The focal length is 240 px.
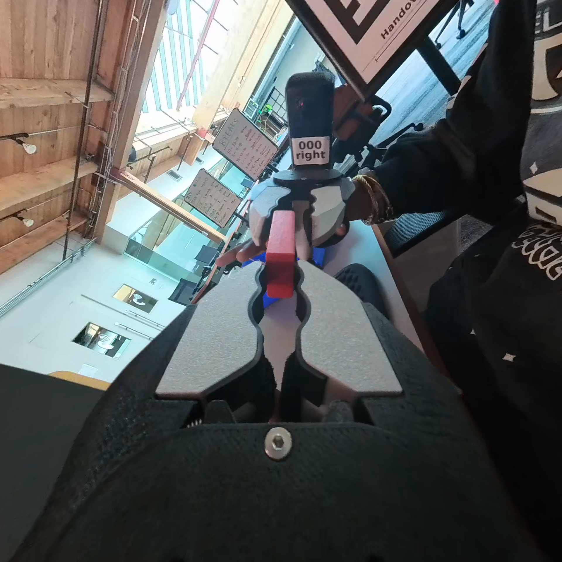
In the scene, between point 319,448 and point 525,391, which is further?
point 525,391

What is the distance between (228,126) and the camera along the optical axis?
4.454 ft

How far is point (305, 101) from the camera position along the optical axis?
21.9 cm

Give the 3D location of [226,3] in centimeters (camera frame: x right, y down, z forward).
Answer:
(-103.7, -530.2, 450.3)

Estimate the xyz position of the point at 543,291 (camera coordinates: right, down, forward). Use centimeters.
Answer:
(19.2, 0.8, 17.3)

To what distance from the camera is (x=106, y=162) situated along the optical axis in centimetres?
410.1

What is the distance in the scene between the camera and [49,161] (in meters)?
3.549

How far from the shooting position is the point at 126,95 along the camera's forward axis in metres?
3.560

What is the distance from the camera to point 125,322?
15.573ft

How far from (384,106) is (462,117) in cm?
191.2

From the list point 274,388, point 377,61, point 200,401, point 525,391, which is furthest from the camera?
point 377,61

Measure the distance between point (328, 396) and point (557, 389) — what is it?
190 mm

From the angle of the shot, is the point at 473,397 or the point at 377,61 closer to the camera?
the point at 473,397

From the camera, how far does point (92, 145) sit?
4.034 m

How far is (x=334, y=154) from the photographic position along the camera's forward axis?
6.572 ft

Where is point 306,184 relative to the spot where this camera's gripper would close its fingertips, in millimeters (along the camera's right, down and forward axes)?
(26, -87, 92)

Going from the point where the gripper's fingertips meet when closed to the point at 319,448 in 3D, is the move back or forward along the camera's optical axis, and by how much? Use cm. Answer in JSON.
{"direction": "back", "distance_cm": 9.5}

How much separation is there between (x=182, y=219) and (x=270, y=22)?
14.011 ft

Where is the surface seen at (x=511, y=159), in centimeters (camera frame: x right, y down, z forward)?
(25.6, -13.6, 26.2)

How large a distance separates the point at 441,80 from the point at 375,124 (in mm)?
1534

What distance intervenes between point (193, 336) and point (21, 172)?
4.960 metres

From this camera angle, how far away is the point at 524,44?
195 mm

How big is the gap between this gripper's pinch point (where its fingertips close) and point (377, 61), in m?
0.542

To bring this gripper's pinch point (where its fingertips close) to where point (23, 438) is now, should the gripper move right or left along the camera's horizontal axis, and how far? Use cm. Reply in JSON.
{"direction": "left", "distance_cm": 50.4}

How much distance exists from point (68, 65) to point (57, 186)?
5.063 ft

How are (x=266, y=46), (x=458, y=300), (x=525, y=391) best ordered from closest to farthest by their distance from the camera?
(x=525, y=391) < (x=458, y=300) < (x=266, y=46)

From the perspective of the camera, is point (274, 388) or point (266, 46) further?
point (266, 46)
